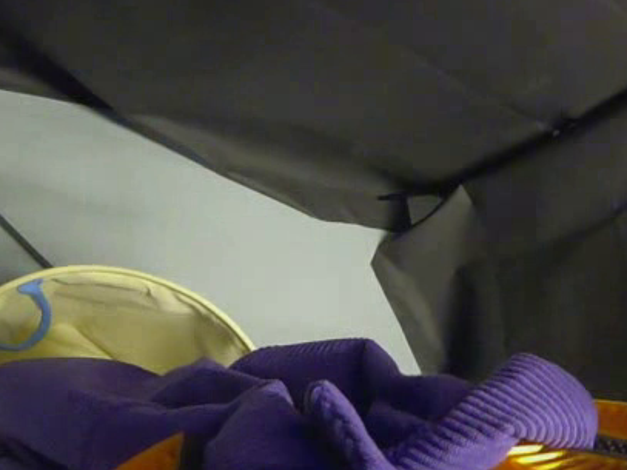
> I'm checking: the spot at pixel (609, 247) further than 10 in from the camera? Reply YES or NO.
YES.
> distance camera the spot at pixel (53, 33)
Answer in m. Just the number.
0.661
